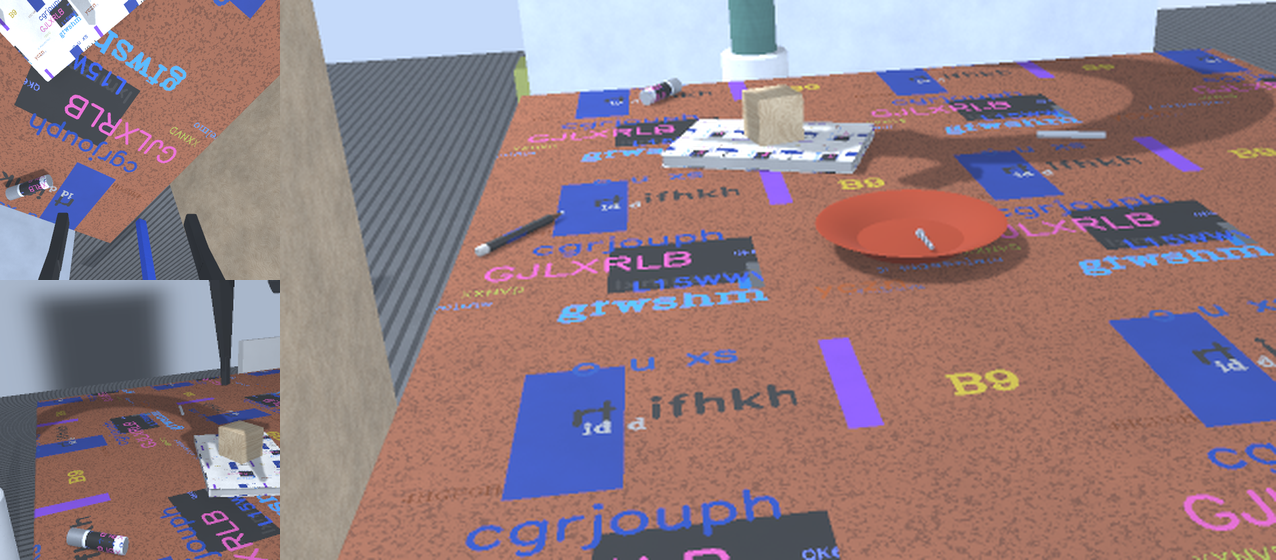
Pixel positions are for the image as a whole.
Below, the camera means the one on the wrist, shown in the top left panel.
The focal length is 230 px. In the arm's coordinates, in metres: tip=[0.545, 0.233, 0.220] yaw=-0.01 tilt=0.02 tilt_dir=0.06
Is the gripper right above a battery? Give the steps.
Battery: at (29, 187)
Going straight down, the gripper lands at: (116, 103)
Offset right in the picture ≈ -0.116 m
Offset up in the picture ≈ -0.116 m
Picture right, in the arm's axes = (cos(yaw), sin(yaw)) = (cos(-0.01), sin(-0.01)) = (1.000, -0.010)
Picture up, in the arm's axes = (-sin(yaw), cos(yaw)) = (0.010, 1.000)
Move = offset right × picture right + offset up × picture up = -0.116 × (1.000, -0.010) + (-0.116) × (0.010, 1.000) = (-0.117, -0.115) m
New position = tip + move = (0.545, 0.233) + (-0.117, -0.115) = (0.428, 0.118) m
Distance to move = √((-0.117)² + (-0.115)²) = 0.164 m
Lined up (within 0.02 m)? 0.164 ≥ 0.02, so no
